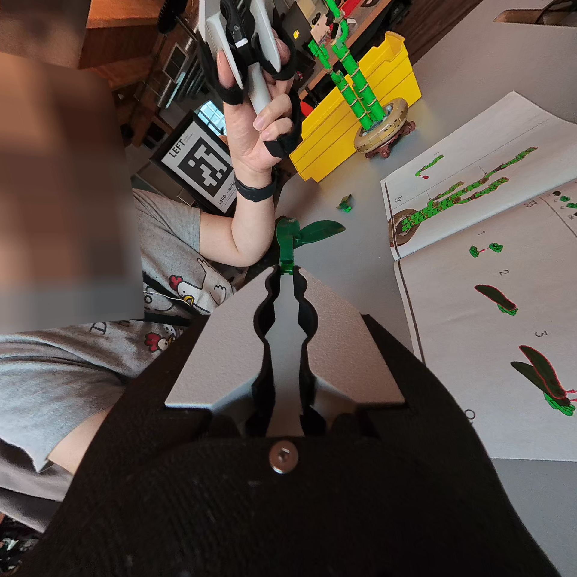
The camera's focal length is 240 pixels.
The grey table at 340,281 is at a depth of 13.5 in.
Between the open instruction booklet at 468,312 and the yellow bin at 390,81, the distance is 19.2 in.
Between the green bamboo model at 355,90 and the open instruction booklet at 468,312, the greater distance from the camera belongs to the green bamboo model.
